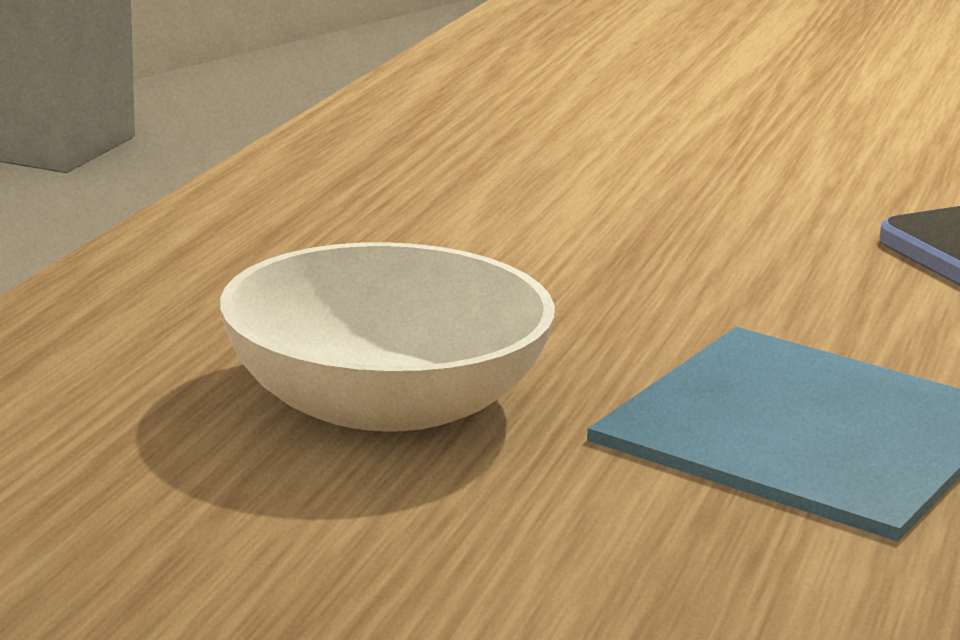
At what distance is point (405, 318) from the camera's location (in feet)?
1.82

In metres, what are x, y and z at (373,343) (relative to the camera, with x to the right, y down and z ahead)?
(-0.031, 0.007, 0.551)

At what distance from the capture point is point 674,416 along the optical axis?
51.8 cm

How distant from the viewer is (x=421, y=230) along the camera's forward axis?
0.66m

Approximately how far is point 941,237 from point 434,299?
19.4 cm

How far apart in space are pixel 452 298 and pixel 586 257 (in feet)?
0.31

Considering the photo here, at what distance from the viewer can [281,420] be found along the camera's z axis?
514 millimetres

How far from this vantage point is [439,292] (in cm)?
55.7

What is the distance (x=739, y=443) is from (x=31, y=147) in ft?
8.82

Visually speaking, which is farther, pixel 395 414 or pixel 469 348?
pixel 469 348

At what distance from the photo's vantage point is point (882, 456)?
1.645 ft

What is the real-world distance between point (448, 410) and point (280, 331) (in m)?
0.07

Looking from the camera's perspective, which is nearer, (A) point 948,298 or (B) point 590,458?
(B) point 590,458

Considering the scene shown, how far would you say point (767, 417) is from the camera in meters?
0.52

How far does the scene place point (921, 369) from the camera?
56.4 centimetres

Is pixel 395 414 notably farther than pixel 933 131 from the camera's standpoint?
No

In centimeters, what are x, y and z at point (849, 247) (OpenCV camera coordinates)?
(12.8, -2.5, 65.8)

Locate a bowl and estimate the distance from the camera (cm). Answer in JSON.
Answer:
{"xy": [386, 328], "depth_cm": 55.5}
